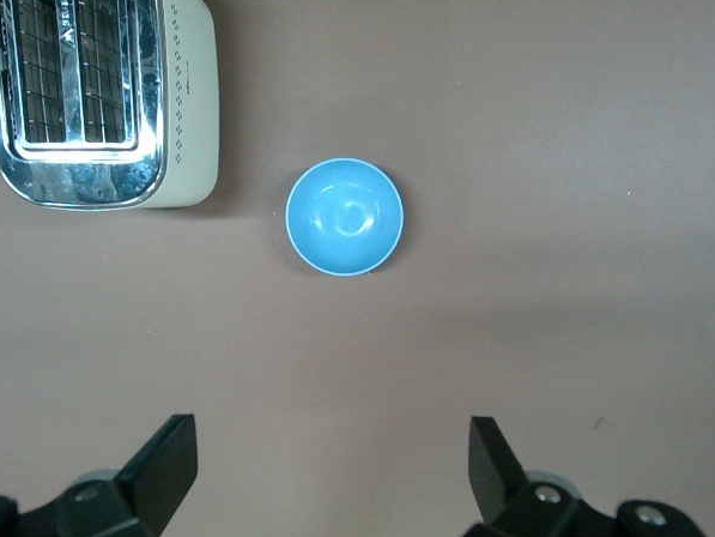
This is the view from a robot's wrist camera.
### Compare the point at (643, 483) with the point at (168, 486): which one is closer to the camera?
point at (168, 486)

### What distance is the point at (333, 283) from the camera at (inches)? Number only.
23.6

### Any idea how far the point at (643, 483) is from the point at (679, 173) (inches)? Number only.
16.6

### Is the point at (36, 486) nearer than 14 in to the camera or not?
Nope.

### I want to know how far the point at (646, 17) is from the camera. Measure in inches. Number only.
21.5

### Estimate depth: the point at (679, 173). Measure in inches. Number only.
22.5

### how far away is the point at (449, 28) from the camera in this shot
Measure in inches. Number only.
21.7

